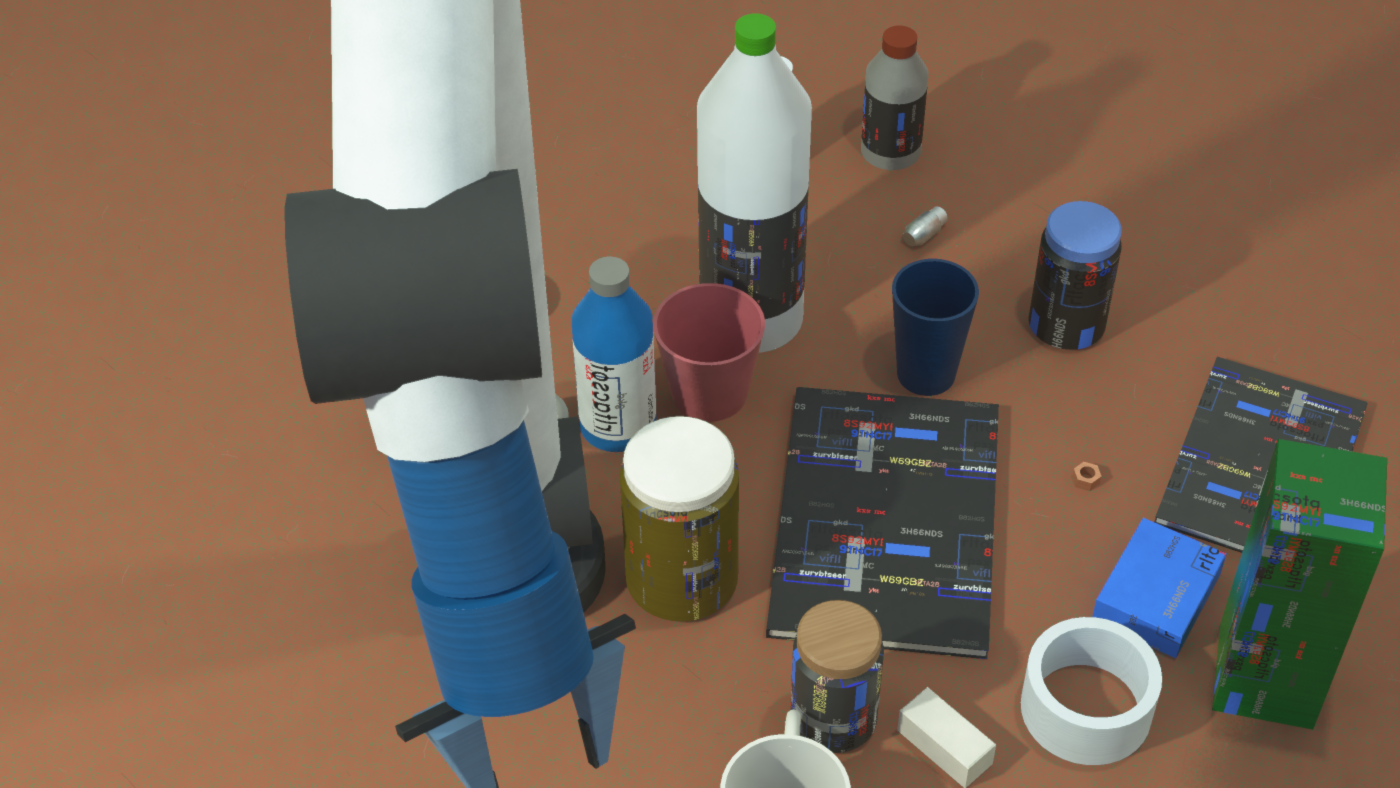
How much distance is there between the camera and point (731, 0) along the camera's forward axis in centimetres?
206.4

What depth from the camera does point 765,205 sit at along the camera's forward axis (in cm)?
163.0

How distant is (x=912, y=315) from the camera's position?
1646mm

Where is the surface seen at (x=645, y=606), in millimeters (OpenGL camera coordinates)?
(-41, -159, -1574)

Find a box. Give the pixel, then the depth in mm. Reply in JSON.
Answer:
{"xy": [1300, 582], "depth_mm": 1393}

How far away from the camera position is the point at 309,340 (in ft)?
2.958

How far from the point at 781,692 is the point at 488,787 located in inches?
20.71

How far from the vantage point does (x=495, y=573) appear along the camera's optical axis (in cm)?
97.7

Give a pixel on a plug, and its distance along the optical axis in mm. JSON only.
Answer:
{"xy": [925, 226], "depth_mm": 1826}

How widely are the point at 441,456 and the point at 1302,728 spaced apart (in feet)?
2.687

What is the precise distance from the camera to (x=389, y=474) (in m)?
1.675

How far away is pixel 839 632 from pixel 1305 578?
1.022 ft

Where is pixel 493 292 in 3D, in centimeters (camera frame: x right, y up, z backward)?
(-8.9, 4.4, -90.6)

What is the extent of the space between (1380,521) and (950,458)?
1.279 feet

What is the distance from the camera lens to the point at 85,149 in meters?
1.930

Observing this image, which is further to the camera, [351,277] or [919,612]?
[919,612]

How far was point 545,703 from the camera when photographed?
3.296 feet

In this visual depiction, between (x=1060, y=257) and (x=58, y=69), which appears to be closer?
(x=1060, y=257)
